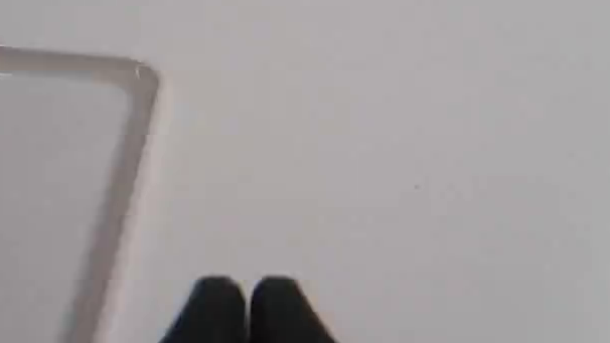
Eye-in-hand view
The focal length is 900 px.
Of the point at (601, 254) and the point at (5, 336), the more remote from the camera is the point at (601, 254).
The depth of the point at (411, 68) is 56.6 cm.
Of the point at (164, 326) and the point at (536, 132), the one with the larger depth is the point at (536, 132).
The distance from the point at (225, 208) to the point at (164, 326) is 8.3 cm.
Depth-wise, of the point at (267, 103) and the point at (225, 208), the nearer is the point at (225, 208).
